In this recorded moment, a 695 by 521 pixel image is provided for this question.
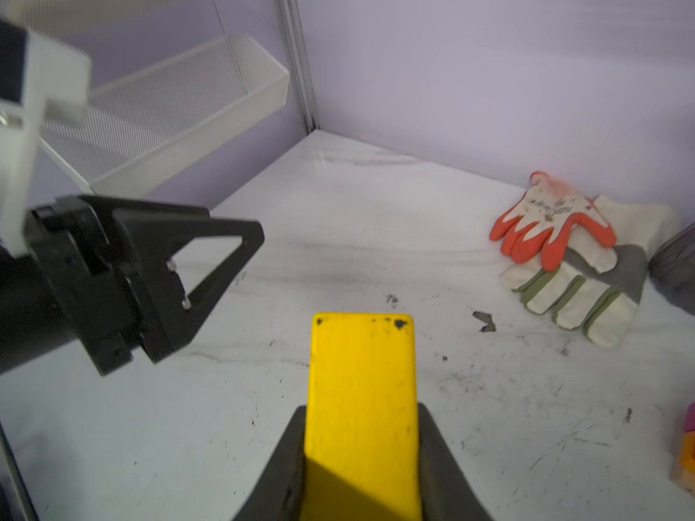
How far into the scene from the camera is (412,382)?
0.08 m

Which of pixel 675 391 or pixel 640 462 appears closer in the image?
pixel 640 462

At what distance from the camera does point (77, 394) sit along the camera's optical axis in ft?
1.29

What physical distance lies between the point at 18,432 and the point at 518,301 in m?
0.64

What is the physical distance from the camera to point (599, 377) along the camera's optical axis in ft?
1.03

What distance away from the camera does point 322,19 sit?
0.57 metres

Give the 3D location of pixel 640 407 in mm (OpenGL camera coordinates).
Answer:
(300, -141, -294)

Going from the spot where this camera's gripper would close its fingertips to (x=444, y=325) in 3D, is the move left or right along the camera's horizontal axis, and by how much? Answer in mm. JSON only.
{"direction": "right", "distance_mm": 123}

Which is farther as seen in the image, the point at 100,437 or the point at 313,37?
the point at 313,37

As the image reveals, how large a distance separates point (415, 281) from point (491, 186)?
247 mm

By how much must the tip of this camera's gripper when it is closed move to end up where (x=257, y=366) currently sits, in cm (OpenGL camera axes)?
(-11.5, -7.7, -28.4)

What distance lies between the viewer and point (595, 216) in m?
0.41

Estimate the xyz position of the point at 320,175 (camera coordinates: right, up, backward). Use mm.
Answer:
(-55, 169, -615)

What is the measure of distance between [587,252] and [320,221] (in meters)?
0.41

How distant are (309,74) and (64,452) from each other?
0.73 m

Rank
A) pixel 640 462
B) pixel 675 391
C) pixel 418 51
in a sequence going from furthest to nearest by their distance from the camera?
pixel 418 51
pixel 675 391
pixel 640 462

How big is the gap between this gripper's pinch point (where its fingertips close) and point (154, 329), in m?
0.11

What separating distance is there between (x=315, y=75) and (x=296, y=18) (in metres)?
0.11

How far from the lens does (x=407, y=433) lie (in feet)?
0.26

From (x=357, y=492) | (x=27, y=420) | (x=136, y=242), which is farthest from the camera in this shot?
(x=27, y=420)

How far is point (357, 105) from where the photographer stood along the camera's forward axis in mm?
651

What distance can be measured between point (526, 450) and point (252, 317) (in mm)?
354

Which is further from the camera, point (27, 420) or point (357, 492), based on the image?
point (27, 420)

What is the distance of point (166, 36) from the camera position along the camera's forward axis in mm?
459

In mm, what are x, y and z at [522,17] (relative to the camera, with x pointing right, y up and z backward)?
(243, 316, -389)

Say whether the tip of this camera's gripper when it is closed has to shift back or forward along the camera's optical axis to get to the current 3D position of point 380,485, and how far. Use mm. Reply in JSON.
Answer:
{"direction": "back", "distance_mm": 21}

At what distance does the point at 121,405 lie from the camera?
375 mm
